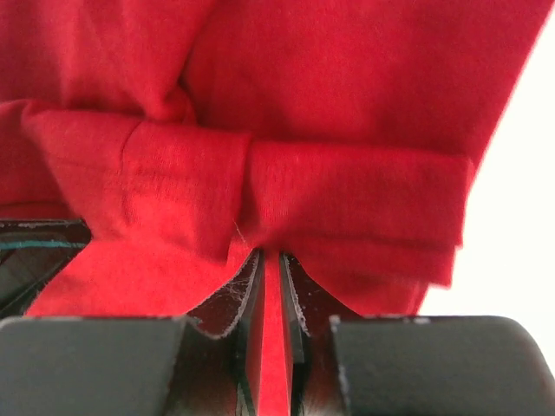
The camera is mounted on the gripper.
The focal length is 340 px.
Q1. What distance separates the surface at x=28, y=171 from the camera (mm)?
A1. Around 149mm

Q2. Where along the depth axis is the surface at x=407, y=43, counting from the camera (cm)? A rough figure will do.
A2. Around 11cm

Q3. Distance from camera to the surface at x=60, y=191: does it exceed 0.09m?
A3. Yep

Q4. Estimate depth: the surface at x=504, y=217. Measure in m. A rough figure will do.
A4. Around 0.13m

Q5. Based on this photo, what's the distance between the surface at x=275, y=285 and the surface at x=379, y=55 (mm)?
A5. Around 97mm

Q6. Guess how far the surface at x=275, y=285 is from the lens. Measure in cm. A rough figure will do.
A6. Around 15cm

